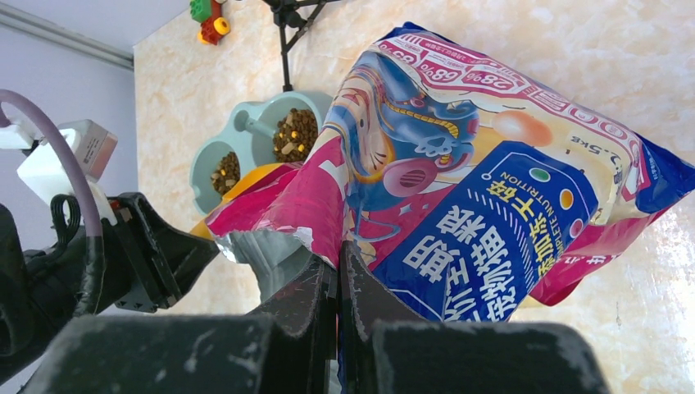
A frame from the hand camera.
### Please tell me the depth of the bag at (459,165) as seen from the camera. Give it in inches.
7.9 in from the camera.

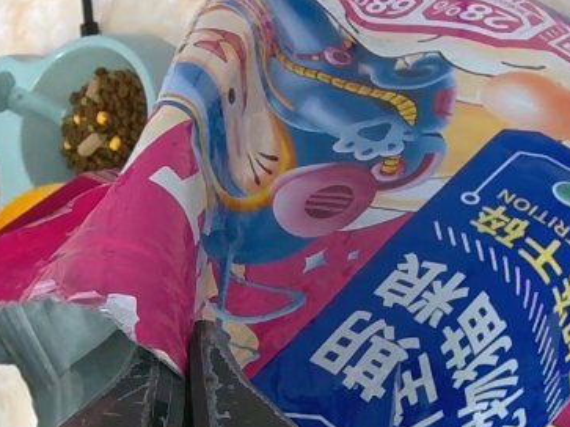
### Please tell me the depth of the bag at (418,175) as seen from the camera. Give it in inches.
8.2 in from the camera.

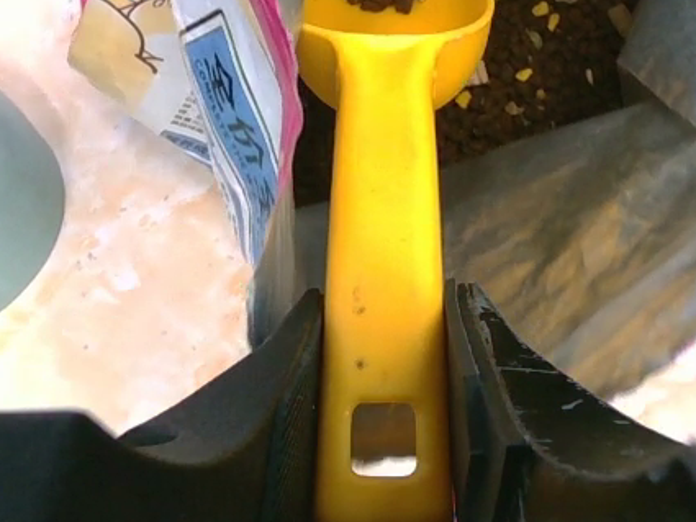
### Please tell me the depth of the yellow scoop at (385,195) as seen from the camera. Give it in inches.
5.4 in from the camera.

